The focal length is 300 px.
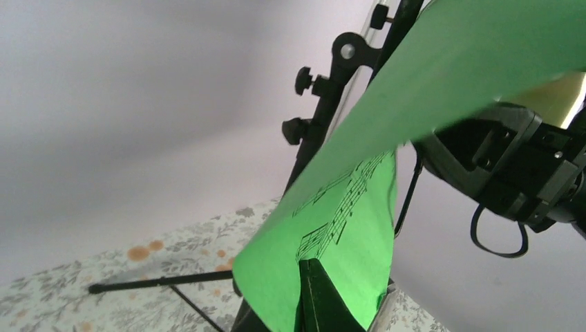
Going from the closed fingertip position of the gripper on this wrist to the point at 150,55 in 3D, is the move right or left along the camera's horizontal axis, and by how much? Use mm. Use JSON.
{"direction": "left", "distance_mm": 221}

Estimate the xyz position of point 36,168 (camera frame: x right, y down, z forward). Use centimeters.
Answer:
(-37.3, 0.5, 42.9)

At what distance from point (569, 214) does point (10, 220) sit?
678 millimetres

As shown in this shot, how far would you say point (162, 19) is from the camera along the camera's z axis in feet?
1.437

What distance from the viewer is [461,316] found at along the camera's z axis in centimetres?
75.3

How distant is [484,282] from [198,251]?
26.80 inches

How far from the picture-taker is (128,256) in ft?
1.983

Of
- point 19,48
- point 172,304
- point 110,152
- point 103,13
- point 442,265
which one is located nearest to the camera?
point 19,48

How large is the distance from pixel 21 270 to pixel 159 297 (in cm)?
22.5

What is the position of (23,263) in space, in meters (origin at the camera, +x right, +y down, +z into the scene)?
(-0.450, 0.163, 0.493)

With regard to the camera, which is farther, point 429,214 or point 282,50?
point 429,214

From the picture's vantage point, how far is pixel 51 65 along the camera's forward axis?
0.376 m

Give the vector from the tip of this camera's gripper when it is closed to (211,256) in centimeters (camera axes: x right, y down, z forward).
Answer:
(-18.9, 17.3, 58.1)

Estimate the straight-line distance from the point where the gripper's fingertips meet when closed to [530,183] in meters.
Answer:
0.176

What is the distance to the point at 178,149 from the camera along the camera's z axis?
588mm

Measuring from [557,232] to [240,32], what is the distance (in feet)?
2.464

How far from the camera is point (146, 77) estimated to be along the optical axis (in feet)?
1.540

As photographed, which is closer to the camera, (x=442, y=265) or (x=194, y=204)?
(x=194, y=204)

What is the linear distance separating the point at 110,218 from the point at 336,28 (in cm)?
64.2

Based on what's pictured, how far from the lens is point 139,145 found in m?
0.524

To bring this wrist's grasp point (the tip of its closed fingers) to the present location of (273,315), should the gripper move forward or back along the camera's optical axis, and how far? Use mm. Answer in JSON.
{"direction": "back", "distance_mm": 36}

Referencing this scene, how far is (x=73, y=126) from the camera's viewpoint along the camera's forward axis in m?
0.432

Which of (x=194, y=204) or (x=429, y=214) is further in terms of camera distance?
(x=429, y=214)

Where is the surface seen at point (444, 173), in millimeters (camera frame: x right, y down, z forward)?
(104, 6, 207)

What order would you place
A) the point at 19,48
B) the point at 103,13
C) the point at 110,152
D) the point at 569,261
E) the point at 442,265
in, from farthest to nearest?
the point at 442,265, the point at 569,261, the point at 110,152, the point at 103,13, the point at 19,48

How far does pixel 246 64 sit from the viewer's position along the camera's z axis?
0.590 metres

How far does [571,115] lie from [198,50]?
490 mm
